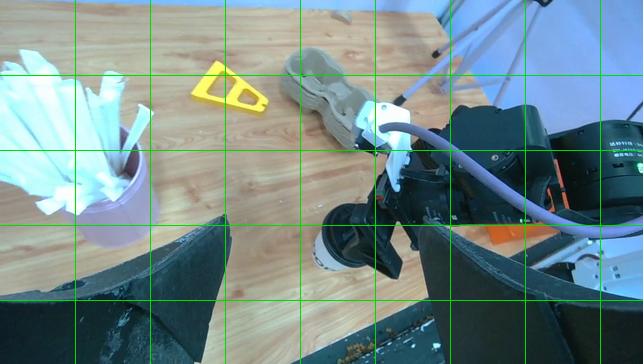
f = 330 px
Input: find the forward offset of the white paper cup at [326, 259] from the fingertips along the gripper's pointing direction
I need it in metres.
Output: Looks like 0.128 m.
